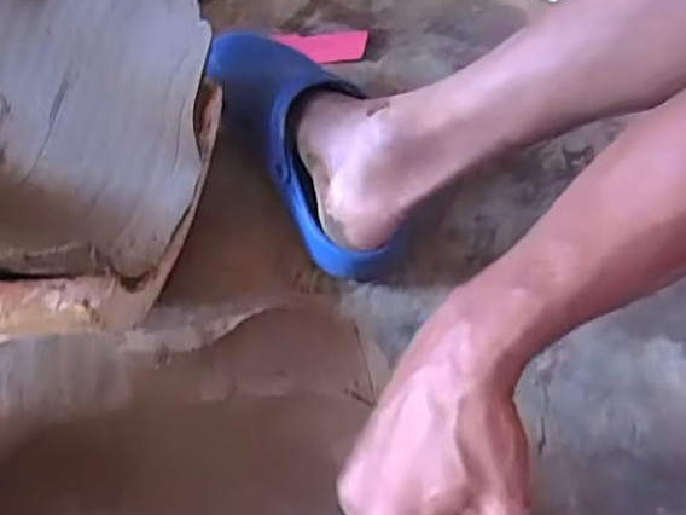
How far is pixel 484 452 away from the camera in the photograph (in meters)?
0.36

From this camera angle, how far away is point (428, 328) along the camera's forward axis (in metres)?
0.40

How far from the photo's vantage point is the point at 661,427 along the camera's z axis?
0.60 meters

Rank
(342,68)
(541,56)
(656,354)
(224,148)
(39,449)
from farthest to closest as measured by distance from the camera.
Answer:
(342,68), (224,148), (656,354), (541,56), (39,449)

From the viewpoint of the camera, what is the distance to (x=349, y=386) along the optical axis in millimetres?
457

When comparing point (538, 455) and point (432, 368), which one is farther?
point (538, 455)

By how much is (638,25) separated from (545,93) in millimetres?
71

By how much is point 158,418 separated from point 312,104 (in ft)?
0.94

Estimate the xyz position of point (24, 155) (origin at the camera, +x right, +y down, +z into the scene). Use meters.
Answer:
(-0.277, -0.088, 0.611)

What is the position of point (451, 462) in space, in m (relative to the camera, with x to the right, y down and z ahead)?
(0.047, 0.091, 0.359)

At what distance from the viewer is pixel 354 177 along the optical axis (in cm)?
58.7

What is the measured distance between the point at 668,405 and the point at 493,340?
0.975ft

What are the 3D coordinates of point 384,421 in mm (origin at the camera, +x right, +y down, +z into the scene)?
(19, 79, 383)

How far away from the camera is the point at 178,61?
55.8 centimetres

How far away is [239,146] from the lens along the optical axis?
0.69 metres

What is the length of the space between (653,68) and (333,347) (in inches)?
11.06

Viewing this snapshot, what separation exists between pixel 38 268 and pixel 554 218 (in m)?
0.31

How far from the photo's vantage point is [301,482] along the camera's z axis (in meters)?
0.49

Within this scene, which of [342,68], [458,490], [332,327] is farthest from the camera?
[342,68]

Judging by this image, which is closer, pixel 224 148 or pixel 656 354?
pixel 656 354

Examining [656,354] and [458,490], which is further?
[656,354]

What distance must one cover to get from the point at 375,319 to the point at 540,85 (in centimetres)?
22.8

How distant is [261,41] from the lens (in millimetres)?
675
